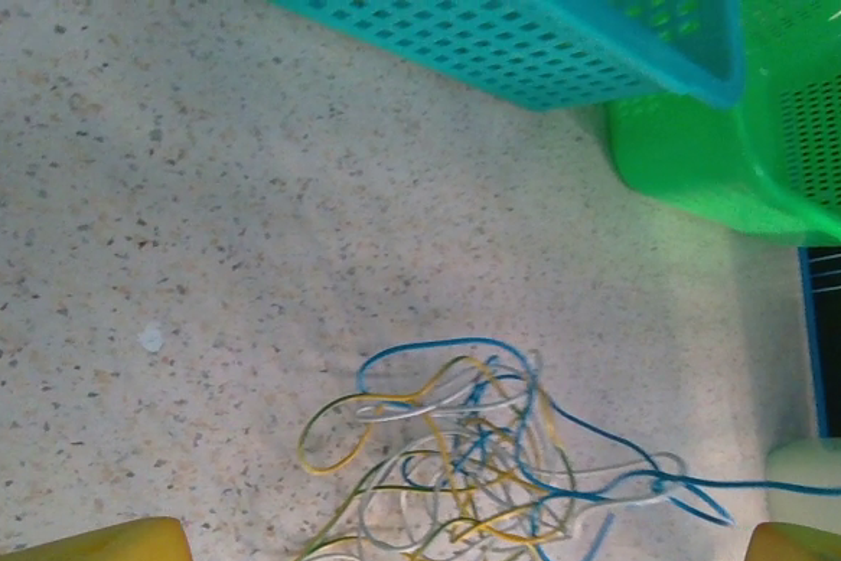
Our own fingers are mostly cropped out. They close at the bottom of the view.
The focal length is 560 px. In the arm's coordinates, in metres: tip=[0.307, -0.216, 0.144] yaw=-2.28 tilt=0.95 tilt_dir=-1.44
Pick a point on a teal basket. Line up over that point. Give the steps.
Teal basket: pixel (541, 54)
Where the gripper would land: (200, 496)
Gap right in the picture ~ 0.105 m
Gap up in the picture ~ 0.185 m
Picture right, in the arm's axes = (cos(yaw), sin(yaw)) = (cos(-2.28), sin(-2.28)) = (-0.651, -0.759)
Picture up, in the arm's axes = (-sin(yaw), cos(yaw)) = (0.759, -0.651)
Move = gap right * picture right + gap up * picture up = 0.105 * (-0.651, -0.759) + 0.185 * (0.759, -0.651) = (0.072, -0.200) m
New position = tip + move = (0.307, -0.216) + (0.072, -0.200) = (0.379, -0.416) m
Distance to move = sqrt(0.072**2 + (-0.200)**2) = 0.213 m
Already lined up (within 0.02 m)? 0.213 >= 0.02, so no
